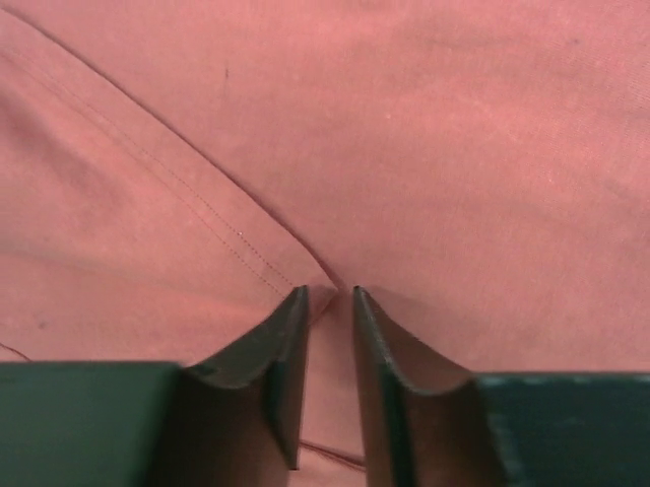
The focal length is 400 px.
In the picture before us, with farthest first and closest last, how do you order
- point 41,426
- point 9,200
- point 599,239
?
point 9,200 → point 599,239 → point 41,426

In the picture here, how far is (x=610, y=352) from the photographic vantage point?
14.3 cm

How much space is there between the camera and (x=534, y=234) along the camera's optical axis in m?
0.14

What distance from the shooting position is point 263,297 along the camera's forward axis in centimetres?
16.5

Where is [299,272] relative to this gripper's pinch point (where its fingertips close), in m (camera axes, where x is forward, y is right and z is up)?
(0.010, -0.012, 0.009)

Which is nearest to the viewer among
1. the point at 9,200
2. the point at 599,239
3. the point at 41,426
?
the point at 41,426

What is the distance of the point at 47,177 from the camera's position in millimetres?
177

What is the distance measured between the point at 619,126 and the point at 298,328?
0.403ft

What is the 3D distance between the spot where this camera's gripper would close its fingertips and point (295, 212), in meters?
0.04

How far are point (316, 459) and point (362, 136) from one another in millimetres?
139

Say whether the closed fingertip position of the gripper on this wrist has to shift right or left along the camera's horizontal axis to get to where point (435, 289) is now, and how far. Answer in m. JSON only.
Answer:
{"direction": "right", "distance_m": 0.040}

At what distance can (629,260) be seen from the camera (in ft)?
0.45

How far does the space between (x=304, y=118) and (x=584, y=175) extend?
0.10 meters

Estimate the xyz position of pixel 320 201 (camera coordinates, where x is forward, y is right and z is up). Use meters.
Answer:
(0.155, -0.005, 0.019)

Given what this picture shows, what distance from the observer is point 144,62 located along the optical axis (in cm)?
16.1

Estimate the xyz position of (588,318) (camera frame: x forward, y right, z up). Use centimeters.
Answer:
(14.2, 9.2, -2.5)

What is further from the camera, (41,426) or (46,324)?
(46,324)

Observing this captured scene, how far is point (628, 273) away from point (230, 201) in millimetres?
149

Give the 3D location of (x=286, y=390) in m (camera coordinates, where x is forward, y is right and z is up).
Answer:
(0.097, -0.011, -0.034)

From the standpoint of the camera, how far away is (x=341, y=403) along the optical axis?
16.9 cm

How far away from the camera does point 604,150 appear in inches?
5.19

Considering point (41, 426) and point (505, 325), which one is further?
point (505, 325)

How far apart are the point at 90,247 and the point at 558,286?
193mm

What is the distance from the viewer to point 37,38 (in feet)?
0.55

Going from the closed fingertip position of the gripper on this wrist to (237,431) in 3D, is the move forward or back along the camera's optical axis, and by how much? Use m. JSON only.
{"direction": "back", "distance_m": 0.096}

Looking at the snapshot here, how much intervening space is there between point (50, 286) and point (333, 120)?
0.16 meters
